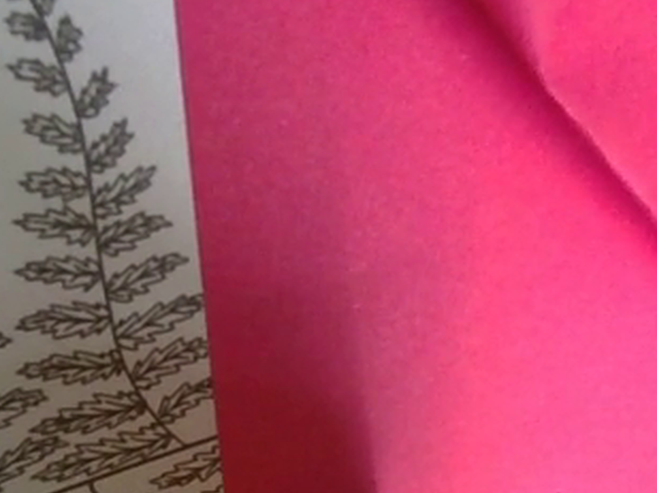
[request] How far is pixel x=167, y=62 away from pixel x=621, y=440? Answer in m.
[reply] Approx. 0.076 meters
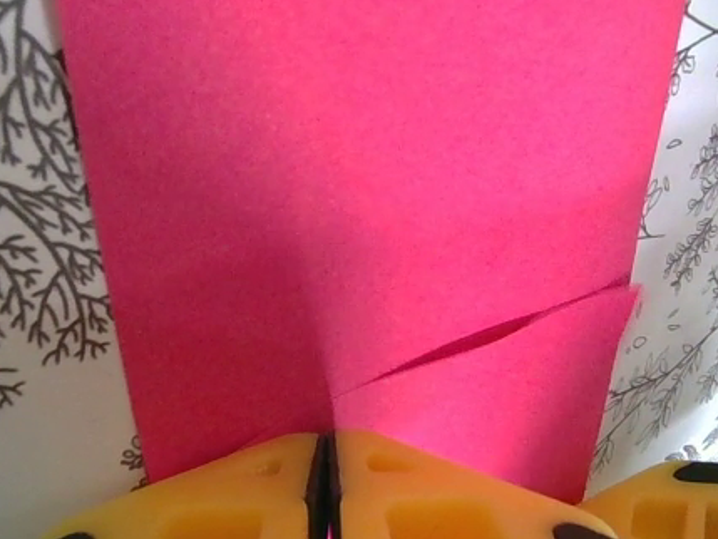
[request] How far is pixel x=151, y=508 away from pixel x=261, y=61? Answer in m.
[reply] Approx. 0.048 meters
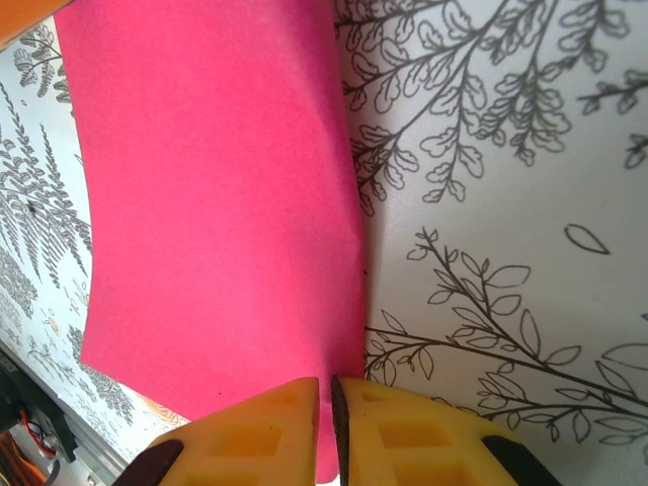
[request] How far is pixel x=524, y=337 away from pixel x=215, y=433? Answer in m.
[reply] Approx. 0.052 meters
